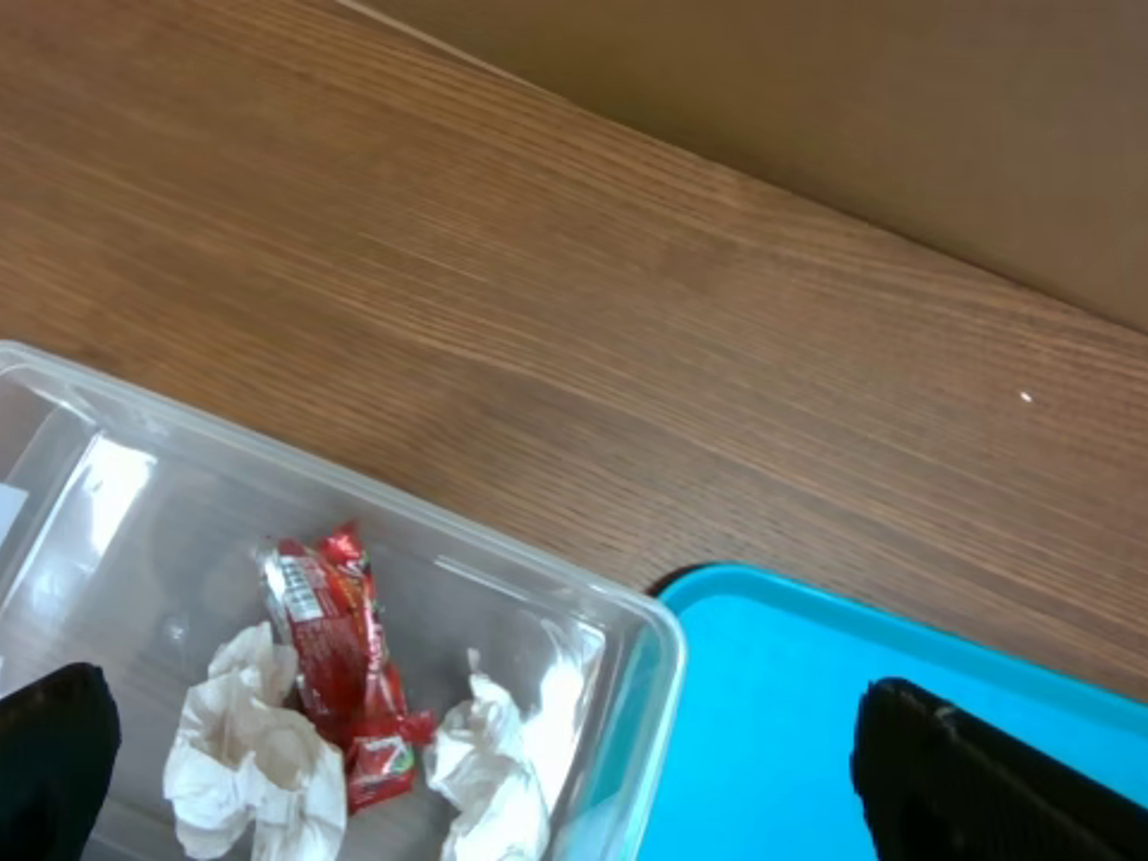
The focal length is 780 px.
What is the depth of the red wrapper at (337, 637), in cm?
35.3
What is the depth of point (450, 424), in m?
0.422
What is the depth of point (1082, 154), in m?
0.352
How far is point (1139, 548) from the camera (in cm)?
40.7
